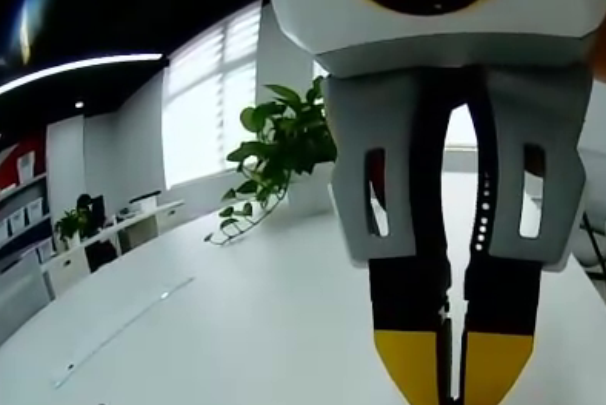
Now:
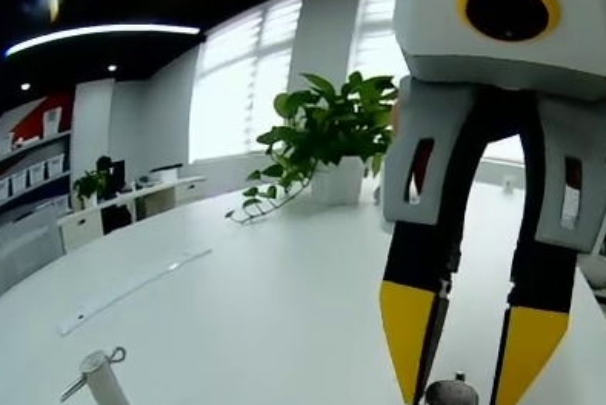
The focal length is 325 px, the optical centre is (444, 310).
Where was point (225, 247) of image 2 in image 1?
[207, 272]
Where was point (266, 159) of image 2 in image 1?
[239, 176]
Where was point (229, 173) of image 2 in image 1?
[208, 193]
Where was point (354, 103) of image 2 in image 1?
[321, 108]
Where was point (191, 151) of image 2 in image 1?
[167, 177]
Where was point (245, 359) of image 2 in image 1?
[233, 394]
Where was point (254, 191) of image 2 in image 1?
[230, 211]
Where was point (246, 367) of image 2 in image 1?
[235, 402]
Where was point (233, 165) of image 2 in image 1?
[210, 185]
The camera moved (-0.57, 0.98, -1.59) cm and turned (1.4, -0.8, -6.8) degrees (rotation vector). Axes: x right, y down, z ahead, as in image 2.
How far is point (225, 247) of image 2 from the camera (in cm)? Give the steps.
In image 1: (207, 272)
Lens distortion: too large to triangulate
Estimated depth: about 43.1 cm
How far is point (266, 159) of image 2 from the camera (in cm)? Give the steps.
In image 1: (239, 176)
Lens distortion: too large to triangulate
Estimated depth: about 247.9 cm
